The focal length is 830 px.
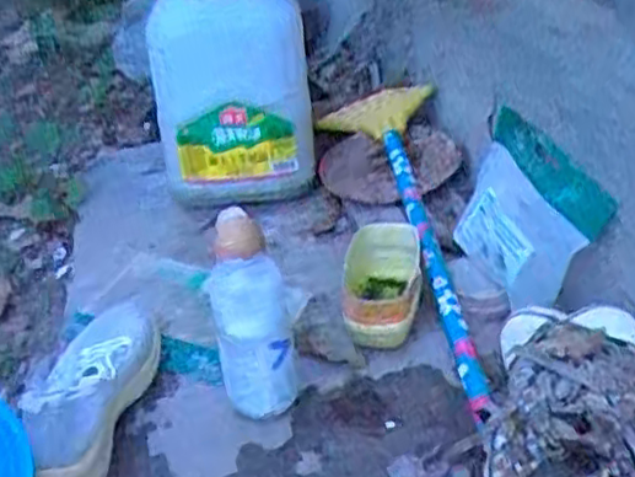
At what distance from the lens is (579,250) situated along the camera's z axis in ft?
2.529

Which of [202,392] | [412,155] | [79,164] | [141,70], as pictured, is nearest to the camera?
[202,392]

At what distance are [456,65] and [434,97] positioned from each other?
0.187 ft

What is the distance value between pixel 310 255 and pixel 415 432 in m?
0.334

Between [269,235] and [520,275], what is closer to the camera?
[520,275]

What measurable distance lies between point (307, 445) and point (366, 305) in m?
0.165

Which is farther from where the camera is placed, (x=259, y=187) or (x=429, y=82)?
(x=429, y=82)

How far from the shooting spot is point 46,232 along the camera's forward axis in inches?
45.49

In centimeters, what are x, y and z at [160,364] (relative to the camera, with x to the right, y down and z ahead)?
(-15.9, 12.7, 84.4)

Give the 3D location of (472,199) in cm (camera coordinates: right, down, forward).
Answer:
(17.8, -4.5, 95.3)

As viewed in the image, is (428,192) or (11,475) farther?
(428,192)

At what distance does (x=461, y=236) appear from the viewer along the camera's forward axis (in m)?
0.975

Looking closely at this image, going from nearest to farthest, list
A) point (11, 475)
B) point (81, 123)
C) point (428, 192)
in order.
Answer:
point (11, 475)
point (428, 192)
point (81, 123)

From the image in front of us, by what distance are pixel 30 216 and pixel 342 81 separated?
0.716 metres

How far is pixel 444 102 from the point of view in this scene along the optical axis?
1149mm

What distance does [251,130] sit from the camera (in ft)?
3.432

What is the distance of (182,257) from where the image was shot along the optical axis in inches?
40.65

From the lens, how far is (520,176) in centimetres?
85.8

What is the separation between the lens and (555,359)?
626 millimetres

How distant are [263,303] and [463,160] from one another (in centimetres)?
47.8

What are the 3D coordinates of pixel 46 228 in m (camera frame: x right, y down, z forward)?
(-0.375, -0.014, 1.156)

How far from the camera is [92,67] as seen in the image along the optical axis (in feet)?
5.235

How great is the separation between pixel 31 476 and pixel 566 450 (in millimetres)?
401
